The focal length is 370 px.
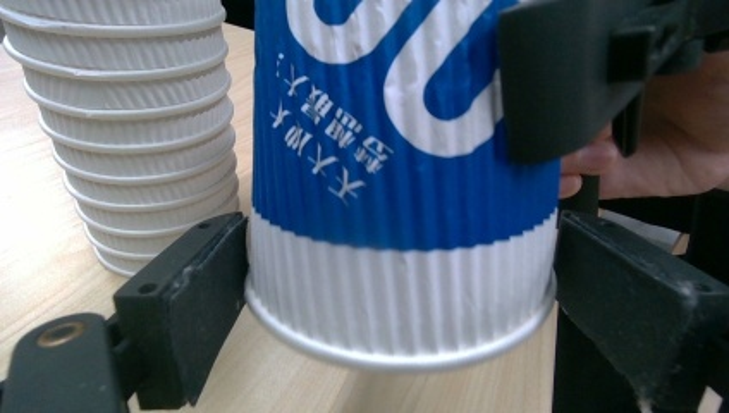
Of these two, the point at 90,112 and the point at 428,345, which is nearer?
the point at 428,345

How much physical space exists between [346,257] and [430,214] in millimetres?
17

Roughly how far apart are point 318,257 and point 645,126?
0.584 ft

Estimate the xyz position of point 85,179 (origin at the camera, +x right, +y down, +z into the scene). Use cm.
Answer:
(-11.8, -1.1, 15.7)

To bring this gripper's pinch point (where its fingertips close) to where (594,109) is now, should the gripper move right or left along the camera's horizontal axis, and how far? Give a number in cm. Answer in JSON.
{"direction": "right", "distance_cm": 2.4}

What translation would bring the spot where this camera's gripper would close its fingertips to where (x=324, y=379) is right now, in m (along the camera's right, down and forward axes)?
(-0.028, 0.069, 0.050)

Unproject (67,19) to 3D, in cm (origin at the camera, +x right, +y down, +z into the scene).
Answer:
(-9.4, -5.9, 11.8)

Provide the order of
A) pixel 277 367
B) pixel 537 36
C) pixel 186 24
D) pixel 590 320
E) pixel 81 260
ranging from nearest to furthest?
pixel 537 36 → pixel 590 320 → pixel 186 24 → pixel 277 367 → pixel 81 260

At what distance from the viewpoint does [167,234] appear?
0.176 meters

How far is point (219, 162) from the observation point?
0.177m

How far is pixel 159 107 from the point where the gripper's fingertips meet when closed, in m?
0.103

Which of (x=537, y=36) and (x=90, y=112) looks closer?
(x=537, y=36)

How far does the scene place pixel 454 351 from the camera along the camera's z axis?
67 mm

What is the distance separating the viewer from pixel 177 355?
64mm

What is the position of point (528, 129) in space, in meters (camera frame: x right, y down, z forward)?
(0.025, -0.011, 0.055)

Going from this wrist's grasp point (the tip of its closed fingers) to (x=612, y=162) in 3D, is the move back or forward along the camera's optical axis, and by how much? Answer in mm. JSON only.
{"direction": "forward", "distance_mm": 33}

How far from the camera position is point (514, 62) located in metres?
0.052

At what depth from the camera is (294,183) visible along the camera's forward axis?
0.065 metres

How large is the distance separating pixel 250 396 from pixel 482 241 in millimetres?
133

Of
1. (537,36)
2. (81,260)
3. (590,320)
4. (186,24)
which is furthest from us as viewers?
(81,260)

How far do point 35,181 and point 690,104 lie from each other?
0.354 meters

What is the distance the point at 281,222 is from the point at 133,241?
0.141m

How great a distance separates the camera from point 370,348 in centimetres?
6.8

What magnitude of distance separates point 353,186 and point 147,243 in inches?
6.06

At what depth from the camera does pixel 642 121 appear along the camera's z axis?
0.557ft

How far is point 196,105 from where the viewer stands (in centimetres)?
15.2

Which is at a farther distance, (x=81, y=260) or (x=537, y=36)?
(x=81, y=260)
